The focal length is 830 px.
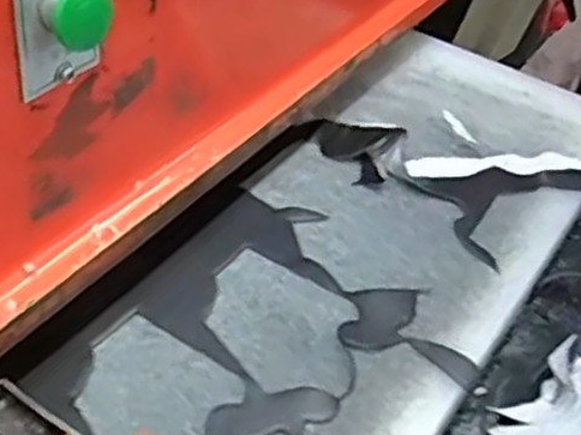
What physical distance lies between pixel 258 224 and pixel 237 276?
0.064 m

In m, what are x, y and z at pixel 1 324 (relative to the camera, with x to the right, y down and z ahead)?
(-0.175, 0.064, 0.518)

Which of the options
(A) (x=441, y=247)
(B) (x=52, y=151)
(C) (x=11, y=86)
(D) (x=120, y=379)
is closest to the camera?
(C) (x=11, y=86)

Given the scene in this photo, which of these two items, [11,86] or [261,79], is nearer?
[11,86]

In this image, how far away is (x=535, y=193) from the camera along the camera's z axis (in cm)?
77.1

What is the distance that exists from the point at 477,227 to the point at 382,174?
9.6 cm

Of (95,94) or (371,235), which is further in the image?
(371,235)

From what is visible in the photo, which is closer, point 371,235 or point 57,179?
point 57,179

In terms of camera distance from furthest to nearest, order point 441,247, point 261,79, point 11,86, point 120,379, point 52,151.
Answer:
point 261,79
point 441,247
point 120,379
point 52,151
point 11,86

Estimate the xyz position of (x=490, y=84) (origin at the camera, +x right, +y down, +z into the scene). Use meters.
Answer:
(0.224, -0.149, 0.918)

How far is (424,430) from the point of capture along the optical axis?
1.878 ft

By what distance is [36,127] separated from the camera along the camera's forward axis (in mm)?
492

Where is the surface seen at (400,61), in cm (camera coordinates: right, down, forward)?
(12.7, -18.1, 95.1)

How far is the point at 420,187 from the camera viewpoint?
29.85 inches

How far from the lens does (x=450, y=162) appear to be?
0.805 meters

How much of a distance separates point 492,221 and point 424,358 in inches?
7.17

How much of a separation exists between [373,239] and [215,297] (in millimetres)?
151

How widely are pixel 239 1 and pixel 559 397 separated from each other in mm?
445

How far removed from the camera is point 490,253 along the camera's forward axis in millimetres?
710

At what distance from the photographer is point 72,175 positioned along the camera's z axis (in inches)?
21.42

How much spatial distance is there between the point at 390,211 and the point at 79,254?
29.0 cm

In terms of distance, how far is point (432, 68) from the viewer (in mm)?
938

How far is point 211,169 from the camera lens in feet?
2.152
